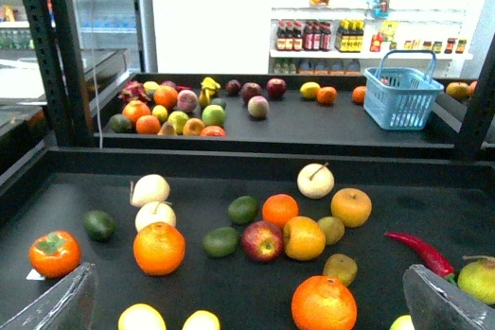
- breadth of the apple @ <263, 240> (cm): 7.9
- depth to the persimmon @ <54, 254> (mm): 679
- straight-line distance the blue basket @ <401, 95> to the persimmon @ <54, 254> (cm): 125.3
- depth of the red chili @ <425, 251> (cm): 74.4
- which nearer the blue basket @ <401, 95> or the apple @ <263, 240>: apple
